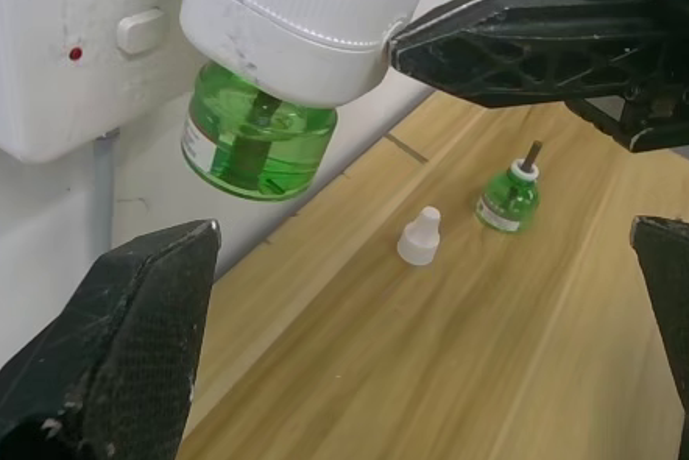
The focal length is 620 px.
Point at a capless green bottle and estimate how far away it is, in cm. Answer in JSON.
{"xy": [512, 197], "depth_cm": 46.5}
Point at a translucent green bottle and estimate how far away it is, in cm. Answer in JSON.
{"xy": [259, 131], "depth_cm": 15.5}
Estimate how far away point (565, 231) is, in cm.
49.1
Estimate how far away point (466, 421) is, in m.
0.344
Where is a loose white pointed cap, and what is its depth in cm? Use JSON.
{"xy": [420, 236], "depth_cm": 41.9}
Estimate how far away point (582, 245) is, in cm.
48.2
